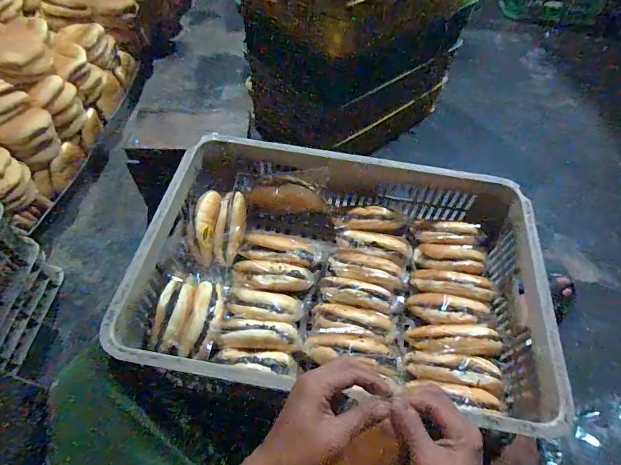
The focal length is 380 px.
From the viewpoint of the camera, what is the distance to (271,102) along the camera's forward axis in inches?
44.24

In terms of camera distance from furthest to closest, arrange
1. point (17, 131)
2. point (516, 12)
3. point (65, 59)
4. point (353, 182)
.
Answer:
1. point (516, 12)
2. point (65, 59)
3. point (17, 131)
4. point (353, 182)

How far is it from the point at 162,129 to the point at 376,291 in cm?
75.2

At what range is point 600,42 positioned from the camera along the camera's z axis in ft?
5.372

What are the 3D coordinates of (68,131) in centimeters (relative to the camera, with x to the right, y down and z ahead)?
(-67.6, -28.1, 105.7)

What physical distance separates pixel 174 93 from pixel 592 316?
157.9cm

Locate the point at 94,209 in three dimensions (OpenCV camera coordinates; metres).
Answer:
(-0.649, -0.070, 1.139)

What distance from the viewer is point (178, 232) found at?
0.658 metres

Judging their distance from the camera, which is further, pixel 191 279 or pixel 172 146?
pixel 172 146

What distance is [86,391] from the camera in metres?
0.510

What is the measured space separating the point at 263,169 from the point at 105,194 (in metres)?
0.713

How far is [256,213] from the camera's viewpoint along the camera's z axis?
74.4 centimetres

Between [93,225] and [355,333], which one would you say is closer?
[355,333]

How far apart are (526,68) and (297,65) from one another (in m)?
1.295

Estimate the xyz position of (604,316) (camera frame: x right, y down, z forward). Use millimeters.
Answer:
(833, 238, 1074)

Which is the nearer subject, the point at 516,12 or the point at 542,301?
the point at 542,301

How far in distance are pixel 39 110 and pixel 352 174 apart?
33.71 inches

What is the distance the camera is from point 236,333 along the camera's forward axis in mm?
574

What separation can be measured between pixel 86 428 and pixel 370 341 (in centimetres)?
40.5

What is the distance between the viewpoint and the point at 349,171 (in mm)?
754

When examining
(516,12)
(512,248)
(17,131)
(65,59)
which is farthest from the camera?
(516,12)

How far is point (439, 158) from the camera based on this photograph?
5.635 feet

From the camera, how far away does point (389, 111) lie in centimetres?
117.6
